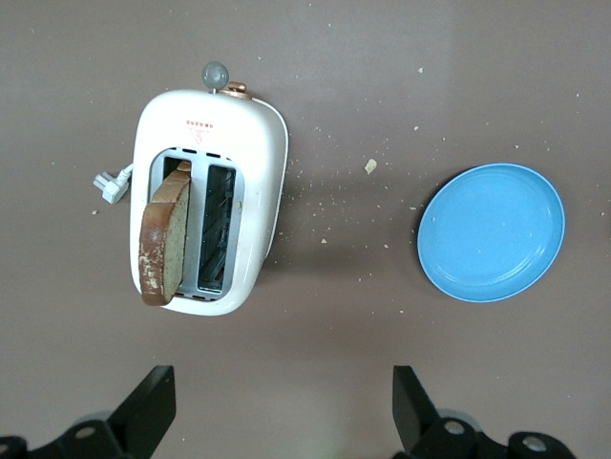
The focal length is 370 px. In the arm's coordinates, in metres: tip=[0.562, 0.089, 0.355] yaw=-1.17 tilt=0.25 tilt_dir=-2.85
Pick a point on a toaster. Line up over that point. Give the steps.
Toaster: pixel (230, 136)
Spot straight below the gripper: (307, 192)
Gap right in the image ≈ -0.063 m
Gap up in the image ≈ 0.087 m
Image right, in the arm's axes = (cos(yaw), sin(yaw)) = (cos(-1.17), sin(-1.17)) = (0.390, -0.921)
Image up, in the arm's axes = (-sin(yaw), cos(yaw)) = (0.921, 0.390)
Move = gap right * image right + gap up * image up = -0.063 * (0.390, -0.921) + 0.087 * (0.921, 0.390) = (0.056, 0.092) m
Goal = tip + move = (0.562, 0.089) + (0.056, 0.092) = (0.618, 0.181) m
Length of the move = sqrt(0.056^2 + 0.092^2) = 0.108 m
Lined up to begin with (within 0.02 m)? 0.108 >= 0.02, so no
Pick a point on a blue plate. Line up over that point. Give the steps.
Blue plate: pixel (491, 233)
Spot straight below the gripper: (307, 192)
Gap right in the image ≈ 0.257 m
Gap up in the image ≈ -0.061 m
Image right, in the arm's axes = (cos(yaw), sin(yaw)) = (cos(-1.17), sin(-1.17)) = (0.390, -0.921)
Image up, in the arm's axes = (-sin(yaw), cos(yaw)) = (0.921, 0.390)
Move = gap right * image right + gap up * image up = 0.257 * (0.390, -0.921) + (-0.061) * (0.921, 0.390) = (0.044, -0.260) m
Goal = tip + move = (0.562, 0.089) + (0.044, -0.260) = (0.606, -0.171) m
Length of the move = sqrt(0.044^2 + (-0.260)^2) = 0.264 m
Lined up to begin with (within 0.02 m)? 0.264 >= 0.02, so no
